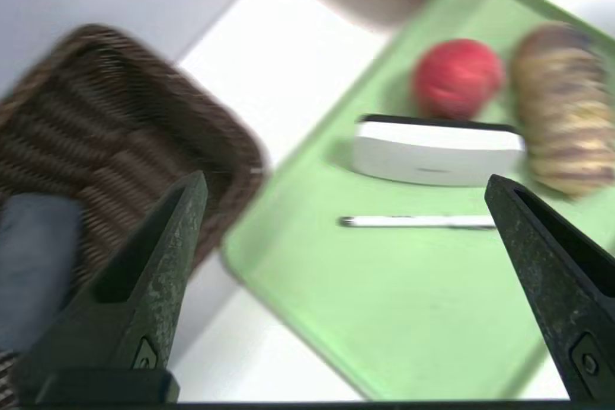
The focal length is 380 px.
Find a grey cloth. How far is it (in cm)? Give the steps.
Location: (29, 268)
Opposite edges: (7, 351), (48, 195)
Size in pixels = √((48 - 7)² + (351 - 195)²) = 161 px
Real size ≈ 12.2 cm
Depth = focal length · real size / size in pixels = 380 · 12.2 / 161 = 28.8 cm
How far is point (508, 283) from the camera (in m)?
0.316
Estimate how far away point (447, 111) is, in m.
0.305
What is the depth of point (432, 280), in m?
0.323
